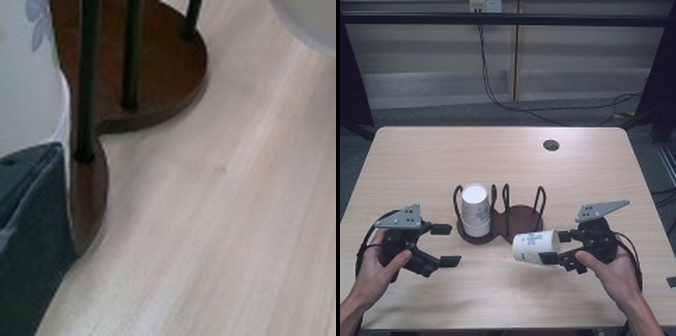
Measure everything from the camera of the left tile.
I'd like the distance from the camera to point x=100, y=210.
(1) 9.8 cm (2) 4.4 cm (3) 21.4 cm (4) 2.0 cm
3
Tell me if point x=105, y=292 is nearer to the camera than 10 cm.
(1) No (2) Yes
1
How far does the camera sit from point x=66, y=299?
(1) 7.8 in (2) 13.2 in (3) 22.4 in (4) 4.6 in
1
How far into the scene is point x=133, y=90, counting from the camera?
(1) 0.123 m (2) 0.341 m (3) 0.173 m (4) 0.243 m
4
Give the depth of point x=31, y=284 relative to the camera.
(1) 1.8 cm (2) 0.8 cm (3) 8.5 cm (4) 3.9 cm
3
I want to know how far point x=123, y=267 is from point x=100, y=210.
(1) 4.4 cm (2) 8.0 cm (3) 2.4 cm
3
